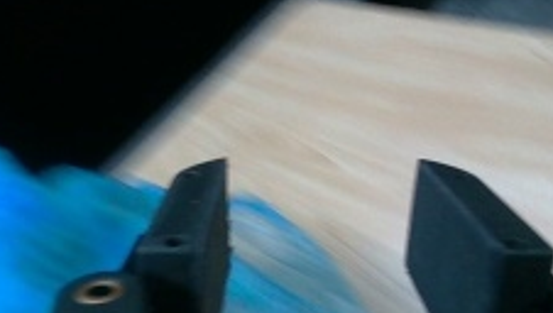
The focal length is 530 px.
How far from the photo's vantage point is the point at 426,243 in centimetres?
9.7

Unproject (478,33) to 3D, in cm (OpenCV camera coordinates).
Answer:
(18.7, -11.4, 49.9)

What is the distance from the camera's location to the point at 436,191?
93 mm

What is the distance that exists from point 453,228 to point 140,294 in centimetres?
5.0

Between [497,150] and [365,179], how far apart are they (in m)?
0.103

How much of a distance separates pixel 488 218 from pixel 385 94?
0.431 meters

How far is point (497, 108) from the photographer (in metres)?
0.429

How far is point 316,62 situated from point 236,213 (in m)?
0.201

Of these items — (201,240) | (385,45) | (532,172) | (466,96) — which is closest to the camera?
(201,240)

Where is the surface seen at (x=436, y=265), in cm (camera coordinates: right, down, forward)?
(2.8, 1.9, 9.3)

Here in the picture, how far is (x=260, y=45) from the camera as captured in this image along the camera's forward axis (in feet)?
2.161

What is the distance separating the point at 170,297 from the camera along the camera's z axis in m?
0.073

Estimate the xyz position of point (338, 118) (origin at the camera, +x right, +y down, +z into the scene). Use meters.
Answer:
(0.059, -0.035, 0.506)

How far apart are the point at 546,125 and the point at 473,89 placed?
0.075m

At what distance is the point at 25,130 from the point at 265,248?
36.85 inches

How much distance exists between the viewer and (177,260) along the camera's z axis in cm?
7.2

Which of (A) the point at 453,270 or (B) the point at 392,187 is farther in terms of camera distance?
(B) the point at 392,187

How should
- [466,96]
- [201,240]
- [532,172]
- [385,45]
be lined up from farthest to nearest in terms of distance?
[385,45] > [466,96] > [532,172] > [201,240]

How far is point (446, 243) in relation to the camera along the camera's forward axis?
3.50 inches

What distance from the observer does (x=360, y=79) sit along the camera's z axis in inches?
20.87

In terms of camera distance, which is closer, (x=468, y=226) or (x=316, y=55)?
(x=468, y=226)

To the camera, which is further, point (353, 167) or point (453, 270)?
point (353, 167)

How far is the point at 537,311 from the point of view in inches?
2.89
